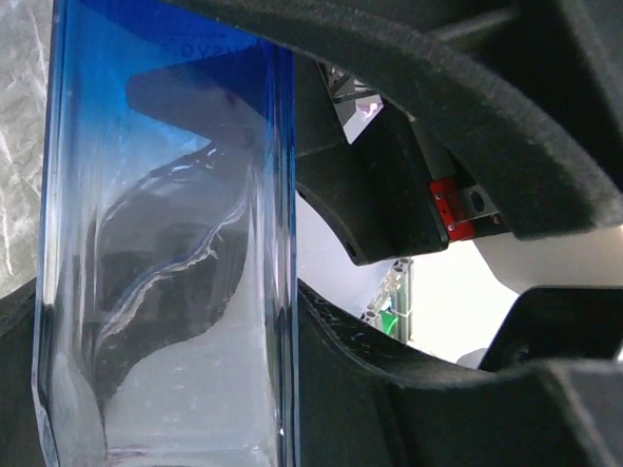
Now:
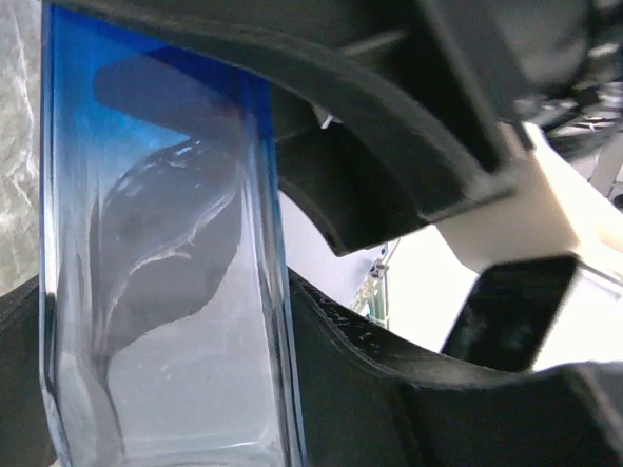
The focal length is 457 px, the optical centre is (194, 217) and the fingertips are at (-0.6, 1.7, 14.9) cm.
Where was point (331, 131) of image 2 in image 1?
[357, 147]
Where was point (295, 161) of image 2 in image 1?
[320, 174]
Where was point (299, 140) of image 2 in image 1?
[327, 154]
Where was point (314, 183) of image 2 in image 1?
[338, 197]
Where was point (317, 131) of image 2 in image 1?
[345, 146]
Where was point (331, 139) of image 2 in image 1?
[357, 156]
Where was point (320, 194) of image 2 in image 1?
[344, 207]
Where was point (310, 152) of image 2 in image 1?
[336, 166]
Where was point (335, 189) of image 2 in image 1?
[358, 204]
